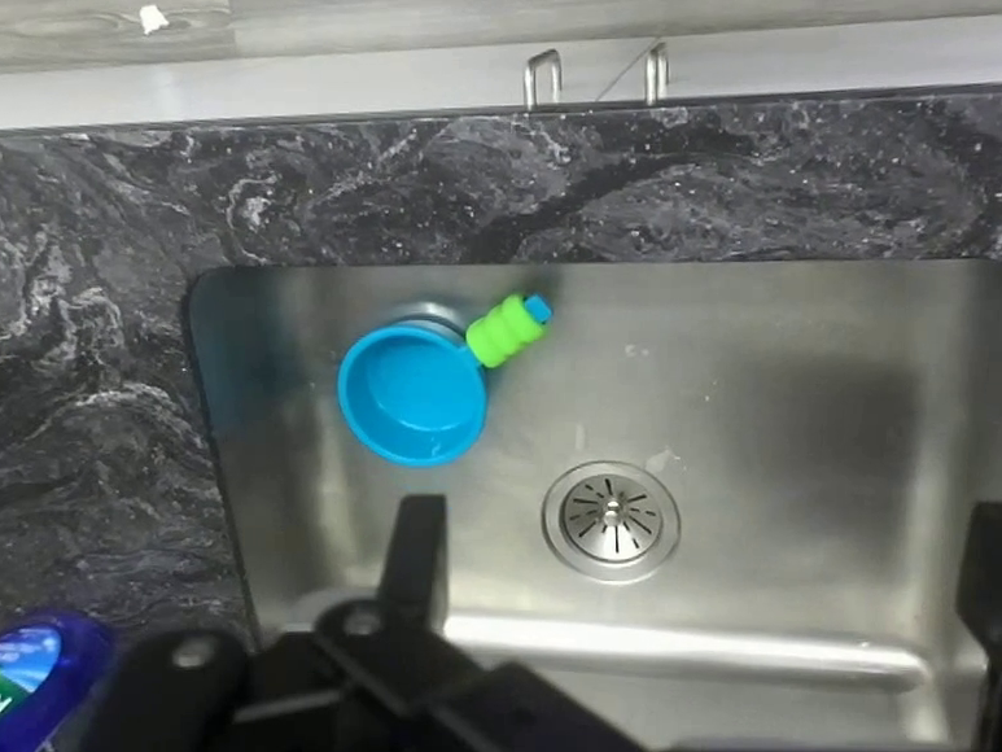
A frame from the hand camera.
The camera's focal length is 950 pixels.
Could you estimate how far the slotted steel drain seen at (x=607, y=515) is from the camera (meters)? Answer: 0.798 m
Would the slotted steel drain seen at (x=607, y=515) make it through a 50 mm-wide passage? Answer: no
